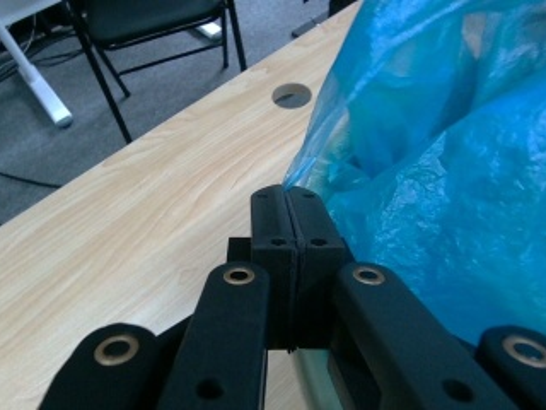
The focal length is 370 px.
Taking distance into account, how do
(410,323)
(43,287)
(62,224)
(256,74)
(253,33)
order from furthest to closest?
(253,33)
(256,74)
(62,224)
(43,287)
(410,323)

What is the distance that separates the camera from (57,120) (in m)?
1.358

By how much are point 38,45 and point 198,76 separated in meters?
0.881

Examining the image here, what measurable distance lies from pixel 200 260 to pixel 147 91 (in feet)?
4.302

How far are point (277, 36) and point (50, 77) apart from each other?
1.025 m

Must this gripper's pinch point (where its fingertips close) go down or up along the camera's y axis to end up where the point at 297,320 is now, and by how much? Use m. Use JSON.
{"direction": "down", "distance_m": 0.018}

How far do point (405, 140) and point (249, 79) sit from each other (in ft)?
1.221

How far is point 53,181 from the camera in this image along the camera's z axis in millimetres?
1226

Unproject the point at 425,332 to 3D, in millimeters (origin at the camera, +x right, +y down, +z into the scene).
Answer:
(24, 20, 60)

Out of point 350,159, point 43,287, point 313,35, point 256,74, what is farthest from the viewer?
point 313,35

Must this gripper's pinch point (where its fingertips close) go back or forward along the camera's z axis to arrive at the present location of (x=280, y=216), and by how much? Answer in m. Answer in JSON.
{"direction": "back", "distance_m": 0.019}

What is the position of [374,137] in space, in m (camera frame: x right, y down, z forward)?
(0.043, -0.029, 0.163)

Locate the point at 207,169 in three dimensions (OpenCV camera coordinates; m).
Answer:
(-0.074, -0.039, 0.411)

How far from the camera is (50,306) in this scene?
0.328m

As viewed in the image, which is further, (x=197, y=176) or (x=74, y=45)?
(x=74, y=45)

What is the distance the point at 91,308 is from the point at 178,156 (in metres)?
0.189

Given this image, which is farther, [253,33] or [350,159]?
[253,33]

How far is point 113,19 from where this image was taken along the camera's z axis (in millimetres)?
956

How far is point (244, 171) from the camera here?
405 millimetres

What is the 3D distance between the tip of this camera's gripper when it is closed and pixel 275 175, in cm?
28.9

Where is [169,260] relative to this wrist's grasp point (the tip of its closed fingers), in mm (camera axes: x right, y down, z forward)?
(-101, 45, 234)

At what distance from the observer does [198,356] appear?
0.053 m

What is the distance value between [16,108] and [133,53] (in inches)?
21.45

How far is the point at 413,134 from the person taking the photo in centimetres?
16.6

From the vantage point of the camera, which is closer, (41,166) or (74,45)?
(41,166)

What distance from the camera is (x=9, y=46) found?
138.6cm

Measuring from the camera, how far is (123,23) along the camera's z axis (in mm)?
944
